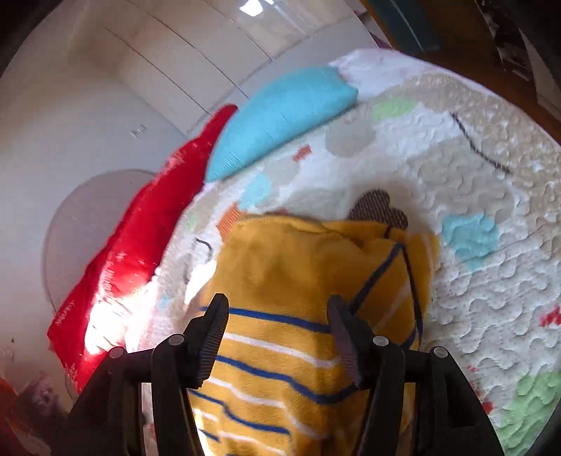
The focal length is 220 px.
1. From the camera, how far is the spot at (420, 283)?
~123 mm
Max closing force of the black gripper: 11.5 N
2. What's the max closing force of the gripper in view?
The gripper's max closing force is 11.5 N.
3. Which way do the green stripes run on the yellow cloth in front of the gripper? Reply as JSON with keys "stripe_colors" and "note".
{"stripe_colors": ["blue", "white"], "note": "The stripes on the yellow cloth are not green; they are blue and whitish."}
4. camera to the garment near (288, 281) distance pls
~163 mm
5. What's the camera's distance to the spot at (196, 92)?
~1616 mm
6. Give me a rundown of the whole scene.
Two black gripper fingers reach in from the bottom toward a bunched yellow cloth with blue and whitish stripes, lying on a pale sheet with a colorful print. Behind it are a light blue cushion-like item and a shiny red object along the left. The view is tilted, and the edges are blurry.
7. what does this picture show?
A wrist-camera view of a black two-finger gripper over a striped yellow cloth on a patterned sheet, with blue and red items behind it.
